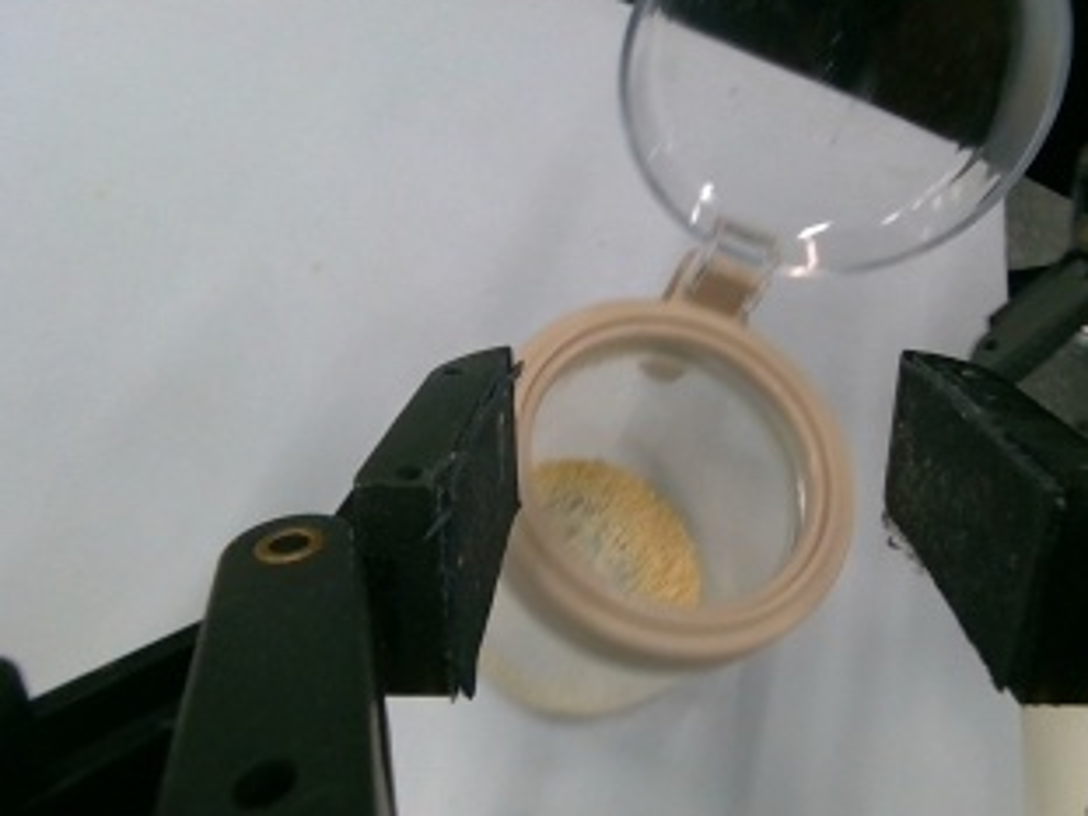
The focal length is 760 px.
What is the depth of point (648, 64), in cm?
14.3
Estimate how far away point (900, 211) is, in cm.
15.8
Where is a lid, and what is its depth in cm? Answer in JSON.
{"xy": [837, 99], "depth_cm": 15.1}
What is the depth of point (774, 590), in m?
0.148
